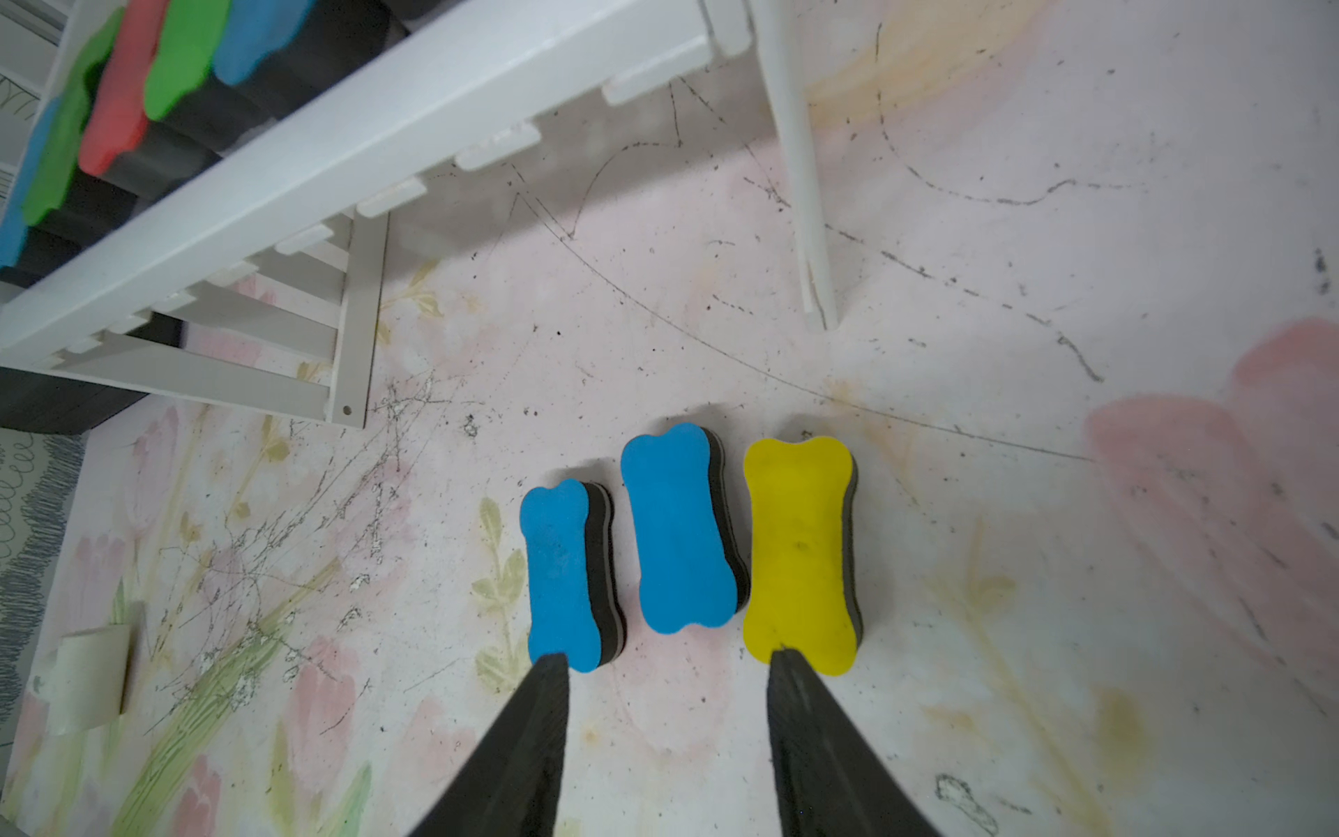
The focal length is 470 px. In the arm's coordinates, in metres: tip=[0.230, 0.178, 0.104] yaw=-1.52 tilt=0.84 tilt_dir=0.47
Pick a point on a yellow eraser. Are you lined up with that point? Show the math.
Yellow eraser: pixel (802, 614)
Going straight down, the gripper lands at: (754, 630)
Gap right in the picture: about 0.016 m
Gap up in the picture: about 0.005 m
Picture right, in the arm's axes = (cos(yaw), sin(yaw)) = (cos(-1.52), sin(-1.52)) = (0.051, -0.999)
Picture up, in the arm's axes = (-sin(yaw), cos(yaw)) = (0.999, 0.051)
Move = gap right * picture right + gap up * picture up = 0.016 * (0.051, -0.999) + 0.005 * (0.999, 0.051) = (0.006, -0.016) m
Target = tip + move = (0.230, 0.178) + (0.006, -0.016) = (0.236, 0.162) m
Length of the move = sqrt(0.006^2 + (-0.016)^2) = 0.017 m
Lined up (within 0.02 m)? 0.017 < 0.02, so yes
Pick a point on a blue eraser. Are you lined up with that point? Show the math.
Blue eraser: pixel (694, 577)
Going straight down, the gripper lands at: (754, 630)
Gap right in the picture: about -0.021 m
Gap up in the picture: about 0.015 m
Picture right, in the arm's axes = (cos(yaw), sin(yaw)) = (cos(-1.52), sin(-1.52)) = (0.051, -0.999)
Picture up, in the arm's axes = (-sin(yaw), cos(yaw)) = (0.999, 0.051)
Move = gap right * picture right + gap up * picture up = -0.021 * (0.051, -0.999) + 0.015 * (0.999, 0.051) = (0.014, 0.022) m
Target = tip + move = (0.230, 0.178) + (0.014, 0.022) = (0.244, 0.200) m
Length of the move = sqrt(0.014^2 + 0.022^2) = 0.026 m
Lined up (within 0.02 m)? 0.026 >= 0.02, so no
